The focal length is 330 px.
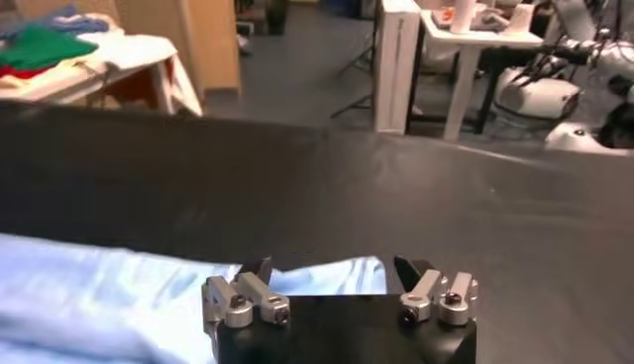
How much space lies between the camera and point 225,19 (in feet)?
7.765

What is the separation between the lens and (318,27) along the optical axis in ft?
15.702

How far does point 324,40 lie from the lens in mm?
4250

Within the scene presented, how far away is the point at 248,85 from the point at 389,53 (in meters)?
2.114

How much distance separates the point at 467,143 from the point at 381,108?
2.453 ft

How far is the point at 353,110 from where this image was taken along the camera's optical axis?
2558 millimetres

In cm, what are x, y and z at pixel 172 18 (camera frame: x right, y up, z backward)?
(-90.8, 104.7, -200.4)

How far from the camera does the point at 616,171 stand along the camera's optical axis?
47.4 centimetres

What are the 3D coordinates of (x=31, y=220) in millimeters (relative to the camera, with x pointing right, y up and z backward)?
(-347, -40, -389)

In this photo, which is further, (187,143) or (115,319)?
(187,143)

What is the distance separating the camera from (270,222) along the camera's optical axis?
387 mm

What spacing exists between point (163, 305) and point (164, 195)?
17.7cm

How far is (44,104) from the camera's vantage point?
65.6cm

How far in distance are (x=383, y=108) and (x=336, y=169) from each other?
0.845 m

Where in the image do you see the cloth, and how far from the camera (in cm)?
(99, 296), 29.9 cm

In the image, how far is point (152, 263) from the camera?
1.086 feet

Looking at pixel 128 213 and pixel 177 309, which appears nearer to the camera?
pixel 177 309

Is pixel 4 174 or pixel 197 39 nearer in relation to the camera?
pixel 4 174
